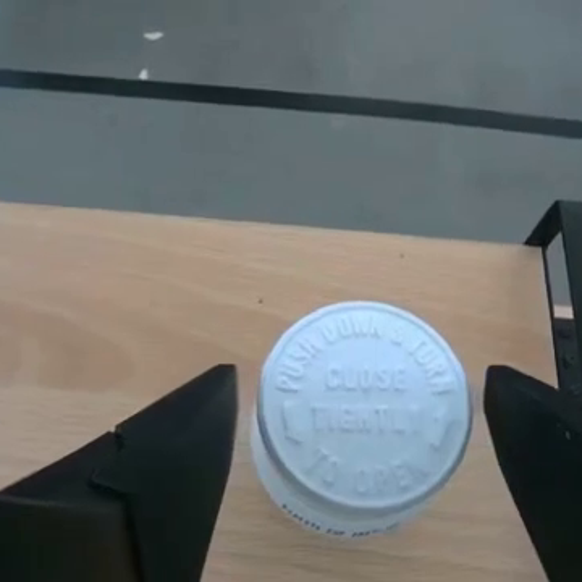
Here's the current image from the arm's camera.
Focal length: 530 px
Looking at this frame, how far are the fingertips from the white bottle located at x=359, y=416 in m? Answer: Measured at the fingertips, my distance to the white bottle located at x=359, y=416 is 0.010 metres.
